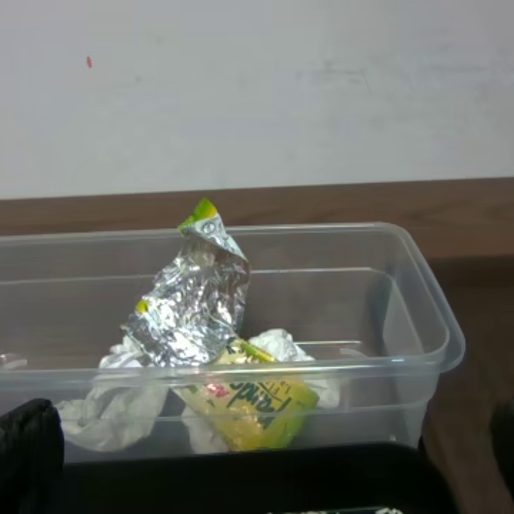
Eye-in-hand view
the foil-lined yellow wrapper at (253, 411) sideways distance from gripper: 9 millimeters left
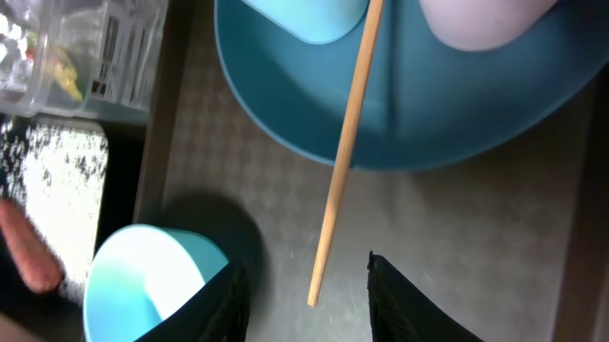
the pale blue bowl at (455, 100) sideways distance from gripper: 85 millimeters right
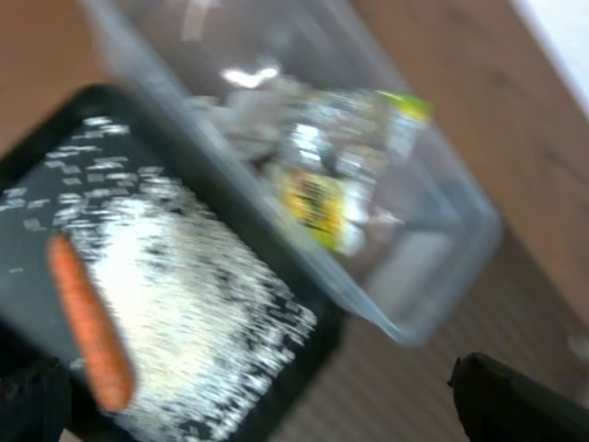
the carrot at (109, 371) sideways distance from gripper: 102 millimeters left
